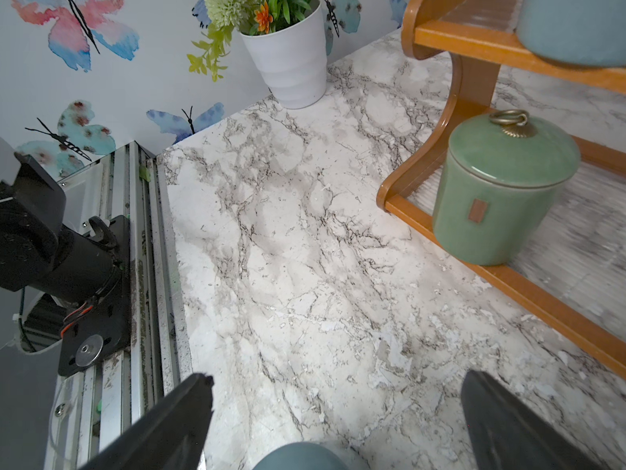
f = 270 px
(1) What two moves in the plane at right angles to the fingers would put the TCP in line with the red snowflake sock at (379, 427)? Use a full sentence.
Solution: I don't see any red snowflake sock in this image.
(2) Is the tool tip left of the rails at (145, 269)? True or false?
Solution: false
